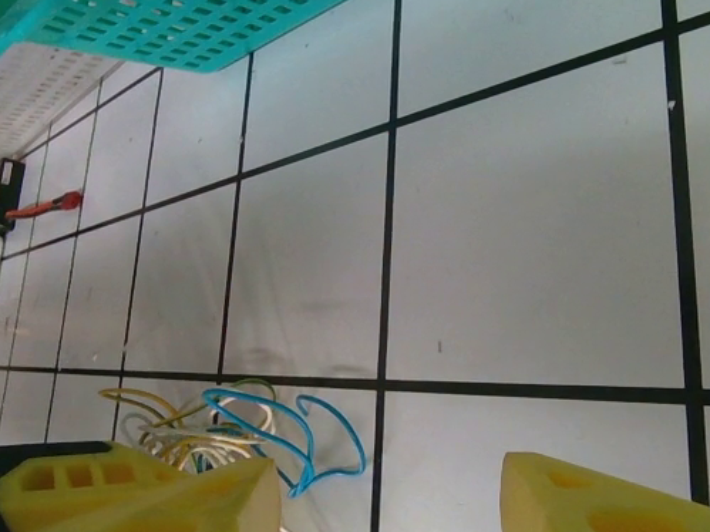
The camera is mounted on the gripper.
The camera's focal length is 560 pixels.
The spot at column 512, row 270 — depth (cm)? The depth is 17.3 centimetres.
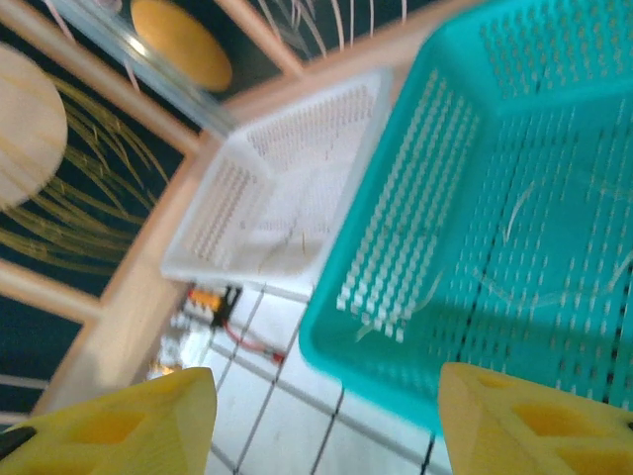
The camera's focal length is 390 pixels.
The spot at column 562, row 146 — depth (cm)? The depth is 34.2 centimetres.
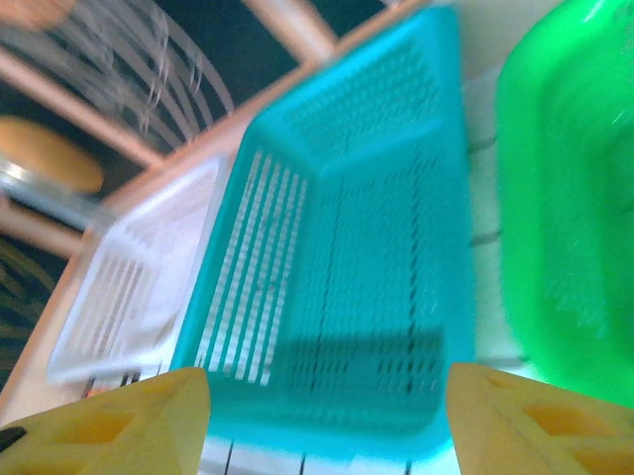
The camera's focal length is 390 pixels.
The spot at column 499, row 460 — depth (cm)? The depth is 6.7 centimetres.
